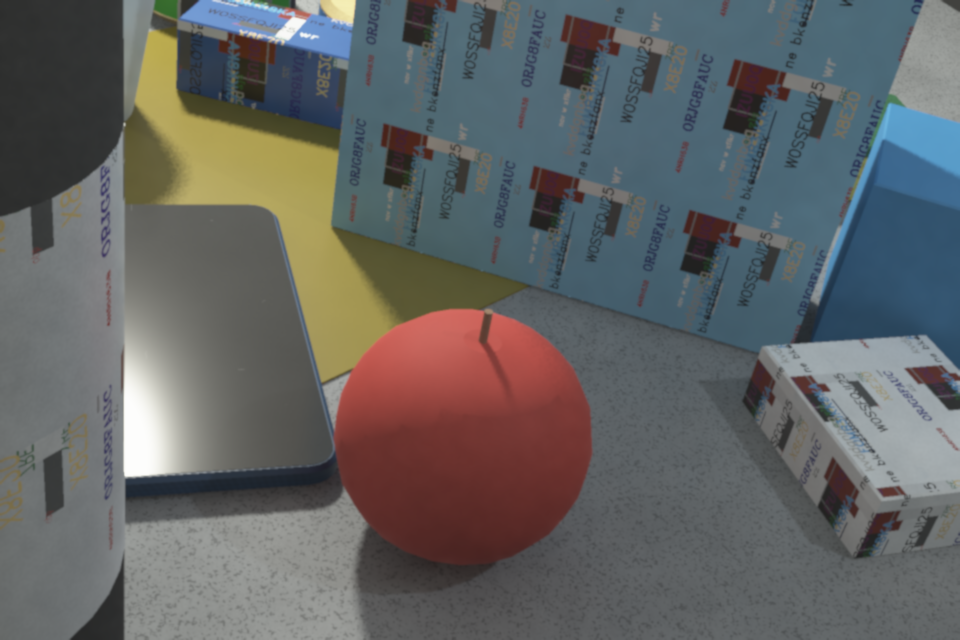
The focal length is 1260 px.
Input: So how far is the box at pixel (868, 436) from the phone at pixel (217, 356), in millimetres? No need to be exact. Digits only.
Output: 218
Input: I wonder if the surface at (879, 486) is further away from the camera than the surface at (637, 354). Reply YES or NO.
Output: NO
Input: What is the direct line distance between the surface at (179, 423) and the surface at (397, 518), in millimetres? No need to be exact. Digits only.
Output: 89
